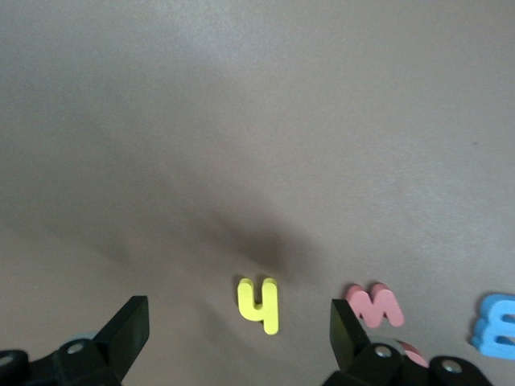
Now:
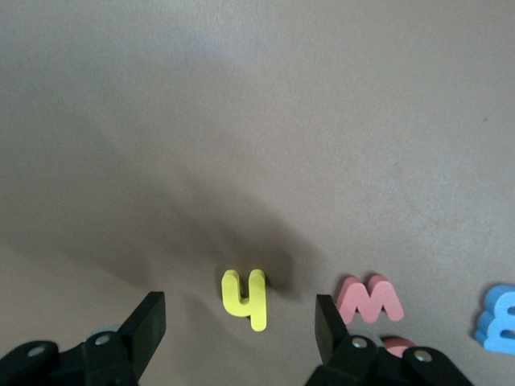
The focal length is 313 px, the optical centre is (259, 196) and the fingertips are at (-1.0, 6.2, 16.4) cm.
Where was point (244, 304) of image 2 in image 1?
[258, 309]
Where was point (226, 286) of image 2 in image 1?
[242, 293]
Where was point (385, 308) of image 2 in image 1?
[387, 314]
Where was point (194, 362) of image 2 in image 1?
[208, 364]
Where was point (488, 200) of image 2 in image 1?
[480, 216]
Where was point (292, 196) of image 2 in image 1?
[300, 211]
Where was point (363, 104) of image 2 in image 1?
[363, 129]
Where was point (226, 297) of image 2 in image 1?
[242, 303]
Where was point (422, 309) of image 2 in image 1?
[422, 315]
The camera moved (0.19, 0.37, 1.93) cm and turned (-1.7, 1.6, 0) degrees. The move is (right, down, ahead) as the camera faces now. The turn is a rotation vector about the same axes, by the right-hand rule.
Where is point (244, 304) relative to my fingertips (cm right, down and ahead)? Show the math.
Match in image 1: (258, 309)
Lens distortion: small
Corrected for the turn = (258, 309) rotated by (1.7, -1.6, 0) degrees = (249, 299)
Disparity in x = 249 − 244 = 5 px, too small to triangulate
Depth by eye ≈ 16.8 cm
Right of the camera = (x − centre x) × depth ÷ focal length = (244 − 259) × 16.8 ÷ 313 = -0.8 cm
Down from the camera = (y − centre y) × depth ÷ focal length = (304 − 196) × 16.8 ÷ 313 = 5.8 cm
Offset = (right, down, depth) − fingertips = (-0.8, 5.8, 16.8) − (-1.0, 6.2, 16.4) = (0.2, -0.4, 0.4) cm
Between the fingers? yes
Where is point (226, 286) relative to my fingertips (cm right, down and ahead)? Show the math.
Match in image 1: (242, 293)
Lens distortion: small
Corrected for the turn = (242, 293) rotated by (1.7, -1.6, 0) degrees = (233, 283)
Disparity in x = 233 − 226 = 7 px, too small to triangulate
Depth by eye ≈ 16.6 cm
Right of the camera = (x − centre x) × depth ÷ focal length = (226 − 259) × 16.6 ÷ 313 = -1.8 cm
Down from the camera = (y − centre y) × depth ÷ focal length = (286 − 196) × 16.6 ÷ 313 = 4.8 cm
Offset = (right, down, depth) − fingertips = (-1.8, 4.8, 16.6) − (-1.0, 6.2, 16.4) = (-0.8, -1.4, 0.2) cm
Between the fingers? maybe
